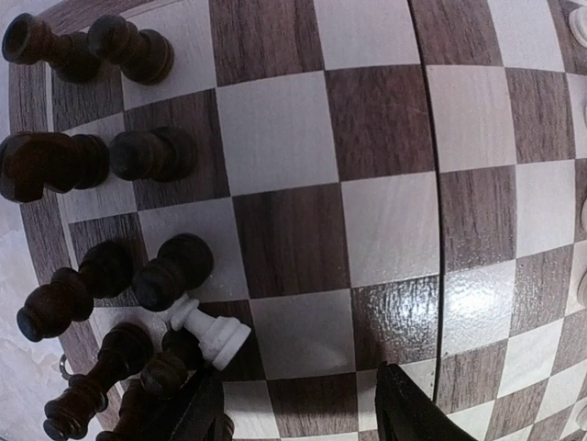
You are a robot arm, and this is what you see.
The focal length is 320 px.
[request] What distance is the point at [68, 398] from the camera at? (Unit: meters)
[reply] 0.060 m.
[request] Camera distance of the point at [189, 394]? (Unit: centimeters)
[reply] It's about 7.5 cm away.
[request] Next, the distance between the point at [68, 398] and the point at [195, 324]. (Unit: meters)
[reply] Roughly 0.044 m in a straight line.
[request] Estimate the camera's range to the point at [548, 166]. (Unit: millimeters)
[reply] Looks like 83 mm.
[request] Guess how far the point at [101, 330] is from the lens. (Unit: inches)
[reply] 3.9 in or so.
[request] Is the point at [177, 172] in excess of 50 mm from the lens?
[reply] Yes.
